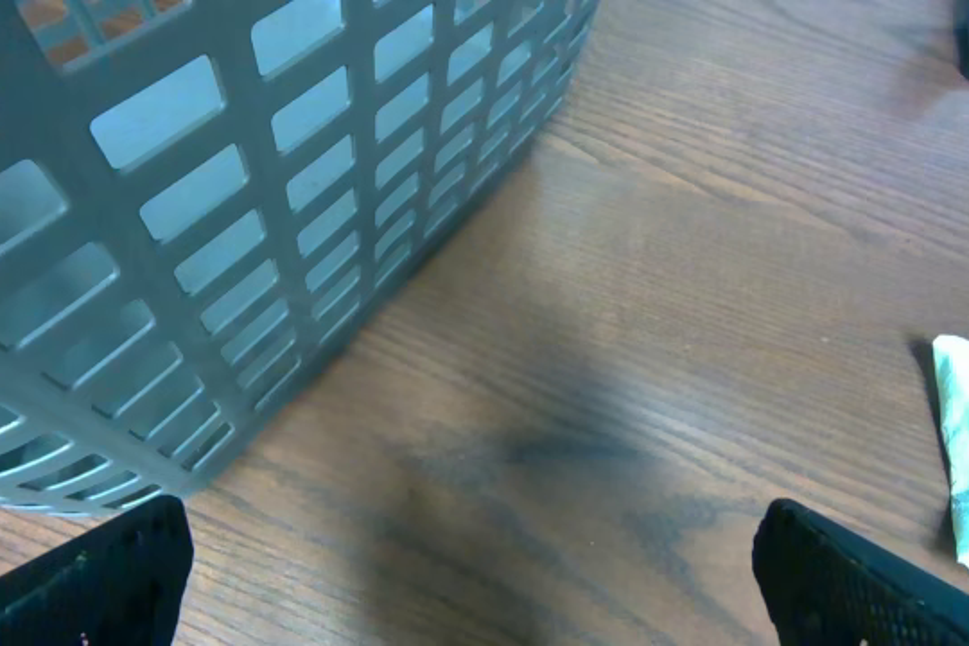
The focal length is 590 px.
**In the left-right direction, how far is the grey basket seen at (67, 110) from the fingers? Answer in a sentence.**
The horizontal offset in the image from the tool tip to the grey basket is 6.4cm left.

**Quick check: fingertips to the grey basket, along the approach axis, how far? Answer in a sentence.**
Along the gripper's pointing direction, the grey basket lies ahead of the fingertips by 2.7cm.

